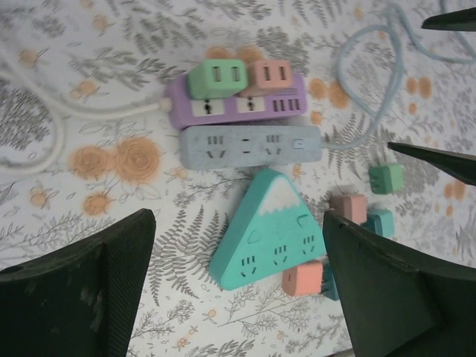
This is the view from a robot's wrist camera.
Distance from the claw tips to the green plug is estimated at 0.14 m.
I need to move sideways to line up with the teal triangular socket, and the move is 0.04 m to the right.
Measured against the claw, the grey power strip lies right.
